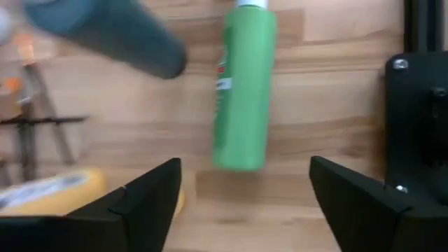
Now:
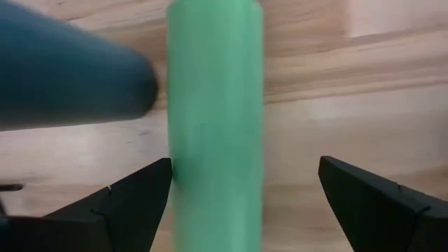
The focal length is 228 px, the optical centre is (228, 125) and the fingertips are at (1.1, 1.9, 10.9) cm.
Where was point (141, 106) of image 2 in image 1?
[176, 69]
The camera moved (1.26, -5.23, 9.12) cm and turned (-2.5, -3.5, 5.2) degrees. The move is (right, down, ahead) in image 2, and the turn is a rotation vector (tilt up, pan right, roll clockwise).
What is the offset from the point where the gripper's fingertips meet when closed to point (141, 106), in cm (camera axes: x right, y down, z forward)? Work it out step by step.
Match in image 1: (176, 69)
Lens distortion: small
With the camera's turn undone = (176, 69) rotated by (2.5, 3.5, -5.2) degrees = (185, 63)
Shift in x = 185 - 141 = 44 px
Pixels from centre = 185 - 228 = -43 px
Depth = (focal length * move right - pixels from centre * move ahead) / shift = (228 * 1.26 - (-43) * 9.12) / 44 = (287.28 - (-392.16)) / 44 = 679.44 / 44 = 15.4 cm
Right of the camera = (x - centre x) * depth / focal length = (141 - 228) * 15.4 / 228 = -5.9 cm
Down from the camera = (y - centre y) * depth / focal length = (106 - 125) * 15.4 / 228 = -1.3 cm
Offset = (right, down, depth) - fingertips = (-5.9, -1.3, 15.4) - (1.1, 1.9, 10.9) = (-7.0, -3.2, 4.5) cm
Between the fingers? no
